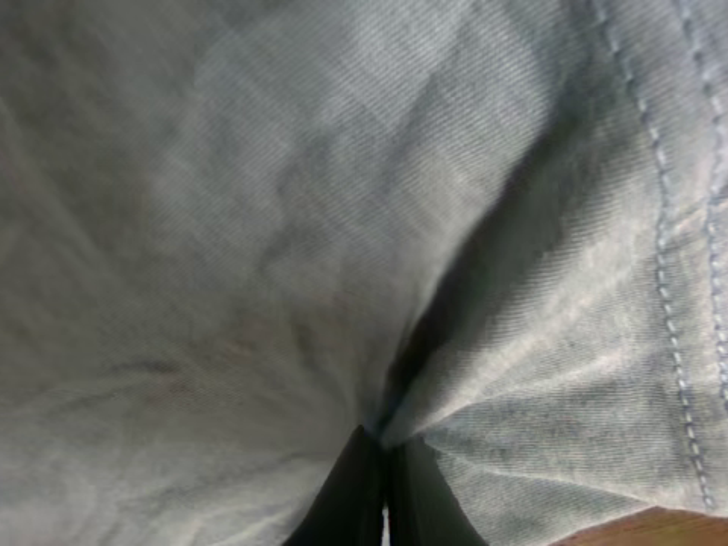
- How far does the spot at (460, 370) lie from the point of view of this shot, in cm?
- approx. 8.7 centimetres
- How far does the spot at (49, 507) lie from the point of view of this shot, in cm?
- approx. 13.3 centimetres
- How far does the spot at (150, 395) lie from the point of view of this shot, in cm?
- approx. 10.8 centimetres
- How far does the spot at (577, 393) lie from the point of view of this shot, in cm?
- approx. 9.3 centimetres
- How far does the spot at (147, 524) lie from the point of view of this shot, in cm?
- approx. 13.2 centimetres
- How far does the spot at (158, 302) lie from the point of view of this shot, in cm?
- approx. 9.5 centimetres
